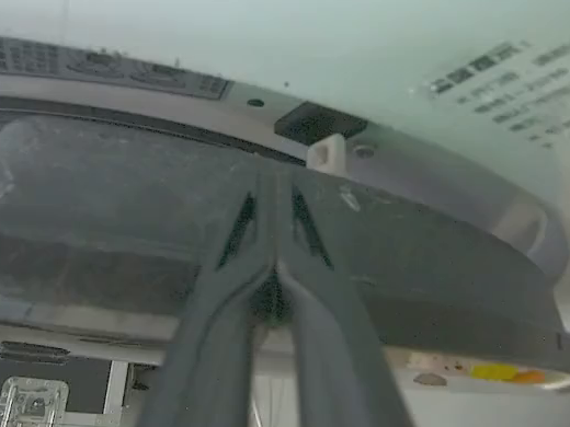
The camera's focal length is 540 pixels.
### The point at (488, 145) nearer to the lens than the point at (175, 58)? Yes or no?
no

### The point at (128, 22) nearer to the lens than the point at (471, 124)? Yes or no?
yes

### Distance of the point at (471, 124) relative to the point at (128, 22) in cm? Tell me briefly.
The point at (471, 124) lies at a distance from the point at (128, 22) of about 7.7 cm.

